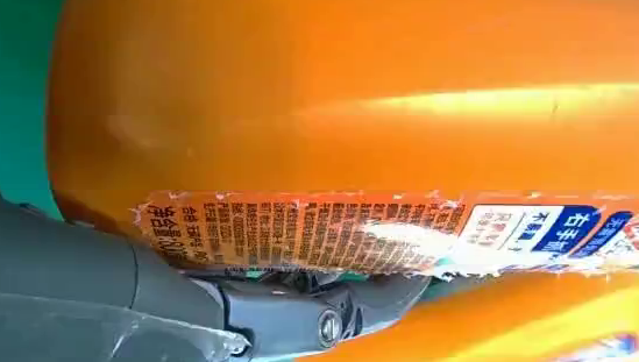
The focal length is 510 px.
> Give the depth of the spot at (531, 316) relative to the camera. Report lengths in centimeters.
Roughly 26.8 cm from the viewpoint.
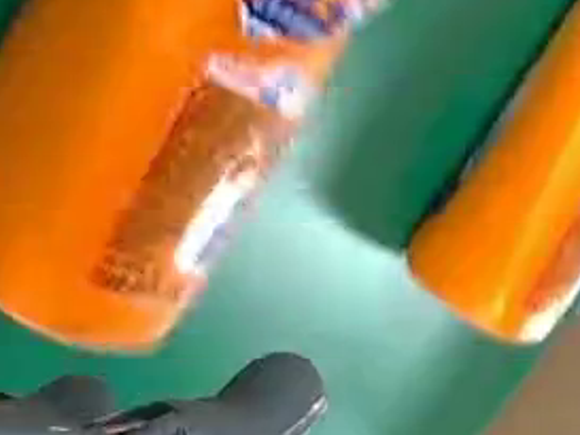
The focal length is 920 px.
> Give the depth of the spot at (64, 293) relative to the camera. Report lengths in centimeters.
Roughly 23.5 cm from the viewpoint.
